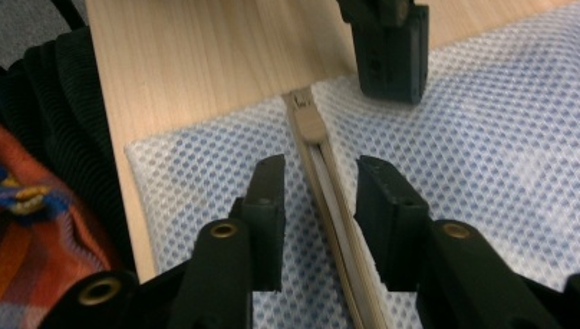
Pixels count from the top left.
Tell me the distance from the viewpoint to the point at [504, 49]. 144mm
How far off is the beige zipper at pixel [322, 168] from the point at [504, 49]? 105mm
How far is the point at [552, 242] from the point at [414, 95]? 84mm
